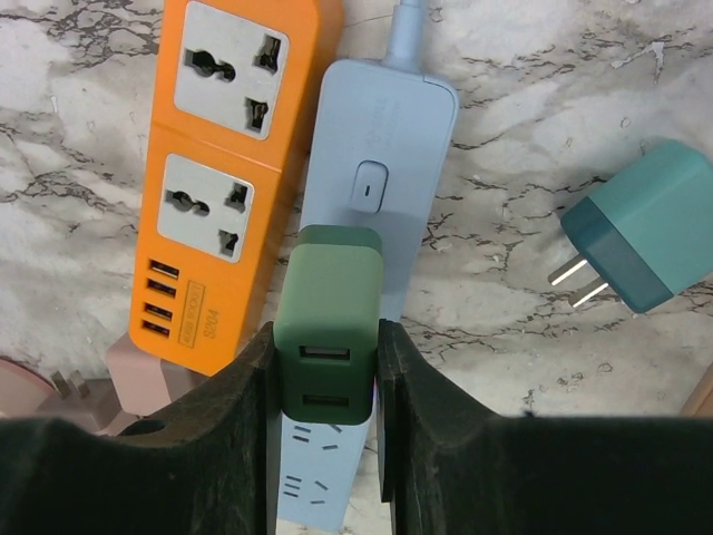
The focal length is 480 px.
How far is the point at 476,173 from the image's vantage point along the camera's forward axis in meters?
0.18

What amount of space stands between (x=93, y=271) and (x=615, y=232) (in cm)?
23.0

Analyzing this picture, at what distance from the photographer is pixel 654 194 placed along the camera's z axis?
15.1cm

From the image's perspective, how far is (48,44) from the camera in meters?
0.19

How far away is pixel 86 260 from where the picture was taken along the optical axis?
0.769 feet

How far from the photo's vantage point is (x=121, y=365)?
0.744 ft

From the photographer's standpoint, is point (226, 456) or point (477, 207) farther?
point (477, 207)

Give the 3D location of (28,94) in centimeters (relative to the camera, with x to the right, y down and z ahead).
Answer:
(-13.8, -7.3, 20.1)

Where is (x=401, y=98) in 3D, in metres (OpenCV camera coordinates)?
(0.014, -0.052, 0.149)

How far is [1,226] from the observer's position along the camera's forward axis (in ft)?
0.77

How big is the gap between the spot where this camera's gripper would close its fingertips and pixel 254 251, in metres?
0.05

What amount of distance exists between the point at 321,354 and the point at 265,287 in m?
0.09

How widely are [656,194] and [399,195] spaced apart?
0.08 m

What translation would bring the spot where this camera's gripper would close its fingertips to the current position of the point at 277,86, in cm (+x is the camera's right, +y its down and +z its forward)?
(-1.7, -7.6, 0.2)

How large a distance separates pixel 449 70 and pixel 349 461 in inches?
6.84

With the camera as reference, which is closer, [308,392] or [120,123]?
[308,392]

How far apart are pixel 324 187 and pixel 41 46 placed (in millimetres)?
131

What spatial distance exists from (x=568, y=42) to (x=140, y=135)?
166 millimetres

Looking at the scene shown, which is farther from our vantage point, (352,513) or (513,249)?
(352,513)

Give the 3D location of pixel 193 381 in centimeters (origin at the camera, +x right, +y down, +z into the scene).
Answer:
(-7.7, 5.4, 22.6)

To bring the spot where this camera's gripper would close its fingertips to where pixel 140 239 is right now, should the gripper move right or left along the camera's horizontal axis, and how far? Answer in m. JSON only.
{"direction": "left", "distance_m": 0.077}

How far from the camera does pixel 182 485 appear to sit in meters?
0.05

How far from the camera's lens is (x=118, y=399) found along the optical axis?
0.24m

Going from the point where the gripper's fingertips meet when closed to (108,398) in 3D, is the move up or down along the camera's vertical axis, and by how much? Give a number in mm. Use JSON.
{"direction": "down", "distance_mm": 52}

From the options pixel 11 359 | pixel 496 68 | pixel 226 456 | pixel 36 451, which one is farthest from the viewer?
pixel 11 359

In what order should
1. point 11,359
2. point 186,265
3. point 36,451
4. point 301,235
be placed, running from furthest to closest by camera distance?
point 11,359 > point 186,265 > point 301,235 > point 36,451

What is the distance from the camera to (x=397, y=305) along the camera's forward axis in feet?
0.60
